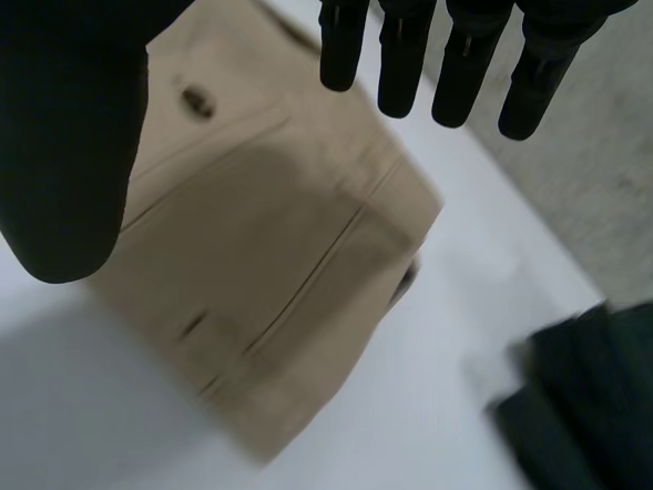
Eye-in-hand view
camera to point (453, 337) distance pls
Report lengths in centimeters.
30.6

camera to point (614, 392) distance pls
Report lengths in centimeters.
26.1

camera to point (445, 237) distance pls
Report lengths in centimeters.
38.3

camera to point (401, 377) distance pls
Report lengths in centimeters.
25.2

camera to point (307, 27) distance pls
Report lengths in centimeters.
45.4

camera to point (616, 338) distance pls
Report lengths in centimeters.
26.8

